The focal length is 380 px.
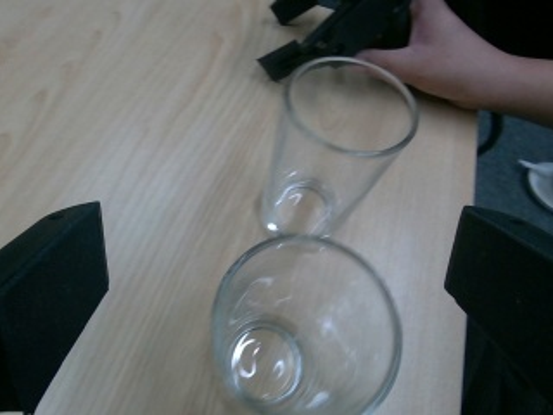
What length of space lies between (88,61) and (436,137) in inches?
12.03

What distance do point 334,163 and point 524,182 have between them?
116.5cm

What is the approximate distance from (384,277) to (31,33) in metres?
0.363

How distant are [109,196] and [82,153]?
0.045m

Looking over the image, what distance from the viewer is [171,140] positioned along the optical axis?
28.5 centimetres

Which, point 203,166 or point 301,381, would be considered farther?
point 203,166

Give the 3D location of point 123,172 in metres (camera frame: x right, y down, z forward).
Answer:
(-0.112, -0.026, 0.264)

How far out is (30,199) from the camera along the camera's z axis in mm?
242

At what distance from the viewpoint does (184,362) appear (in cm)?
20.9

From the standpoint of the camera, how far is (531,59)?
315mm

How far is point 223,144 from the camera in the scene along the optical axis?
29.1 cm

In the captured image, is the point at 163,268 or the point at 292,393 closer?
the point at 292,393

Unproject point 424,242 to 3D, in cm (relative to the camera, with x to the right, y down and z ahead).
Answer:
(10.4, 2.5, 27.6)

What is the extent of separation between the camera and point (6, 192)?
0.241 meters

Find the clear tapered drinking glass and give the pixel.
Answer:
[305, 329]

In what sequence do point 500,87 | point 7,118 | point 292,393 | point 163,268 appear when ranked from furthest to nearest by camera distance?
point 500,87 → point 7,118 → point 163,268 → point 292,393

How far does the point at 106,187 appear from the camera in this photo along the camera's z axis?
256 mm

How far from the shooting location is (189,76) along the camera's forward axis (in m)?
0.322
